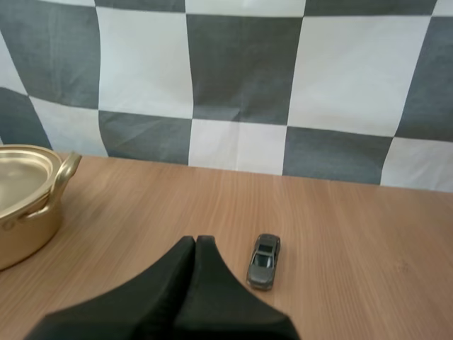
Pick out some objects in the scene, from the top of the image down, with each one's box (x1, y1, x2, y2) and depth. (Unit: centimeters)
- checkered cloth: [0, 0, 453, 191], 38.8 cm
- gold metal pot: [0, 145, 81, 270], 29.3 cm
- gray toy car: [247, 234, 280, 290], 26.1 cm

